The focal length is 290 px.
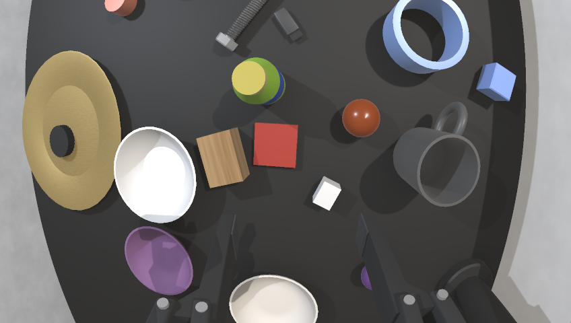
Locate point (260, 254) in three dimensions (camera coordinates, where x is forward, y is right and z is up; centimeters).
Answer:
(37.9, -3.3, -12.6)

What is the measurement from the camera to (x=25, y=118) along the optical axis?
366 millimetres

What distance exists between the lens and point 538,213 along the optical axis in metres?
0.362

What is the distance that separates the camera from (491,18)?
0.943 feet

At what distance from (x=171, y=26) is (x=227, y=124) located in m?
0.155

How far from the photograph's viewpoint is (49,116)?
0.371 m

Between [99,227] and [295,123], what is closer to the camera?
[295,123]

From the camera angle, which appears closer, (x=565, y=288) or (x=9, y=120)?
(x=565, y=288)

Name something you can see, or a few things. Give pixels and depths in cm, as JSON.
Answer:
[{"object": "block", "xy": [223, 157], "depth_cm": 32.1}, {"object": "bottle", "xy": [258, 81], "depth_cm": 24.2}, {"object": "plug", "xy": [288, 24], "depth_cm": 31.0}, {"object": "bowl", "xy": [155, 174], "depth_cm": 36.8}, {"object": "tile", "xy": [275, 145], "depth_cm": 33.9}, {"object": "ball", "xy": [361, 118], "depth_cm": 29.2}]

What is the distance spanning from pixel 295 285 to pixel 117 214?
0.947ft

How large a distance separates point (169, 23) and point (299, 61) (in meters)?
0.181

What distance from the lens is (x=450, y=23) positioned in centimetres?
27.6

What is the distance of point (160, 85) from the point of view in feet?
1.142

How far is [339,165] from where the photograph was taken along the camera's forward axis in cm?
34.6

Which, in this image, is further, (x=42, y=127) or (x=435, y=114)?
(x=42, y=127)

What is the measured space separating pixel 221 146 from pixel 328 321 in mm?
304

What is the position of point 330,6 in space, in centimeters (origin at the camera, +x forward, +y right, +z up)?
(31.0, 5.5, 18.6)

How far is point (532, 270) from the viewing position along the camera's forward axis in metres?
0.354
